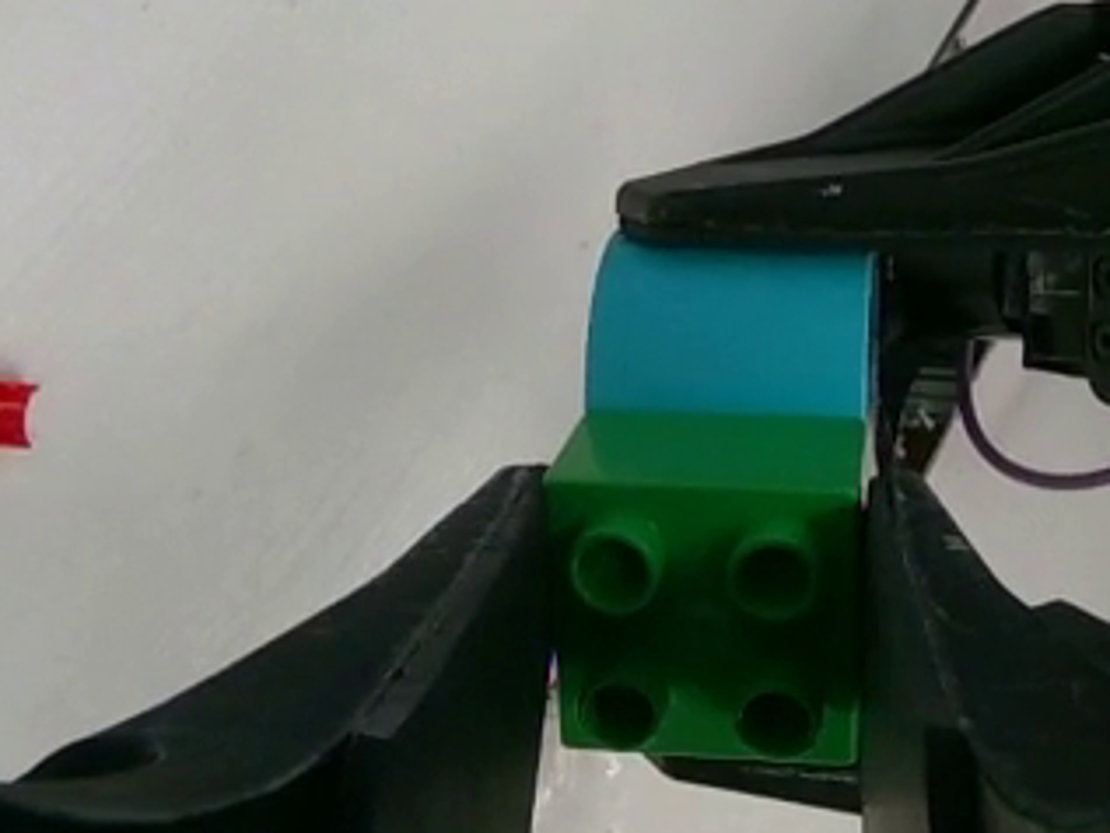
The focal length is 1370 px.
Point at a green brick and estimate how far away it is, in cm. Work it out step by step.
Position in the image: (705, 533)
Edges: (697, 757), (708, 417)
Size in pixels = √((708 - 697)² + (757 - 417)²) = 340 px
Real size ≈ 3.5 cm
Depth = focal length × real size / size in pixels = 1370 × 3.5 / 340 = 14.1 cm
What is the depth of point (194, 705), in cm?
8.6
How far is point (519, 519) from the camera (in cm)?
12.9
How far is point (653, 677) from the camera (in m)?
0.14
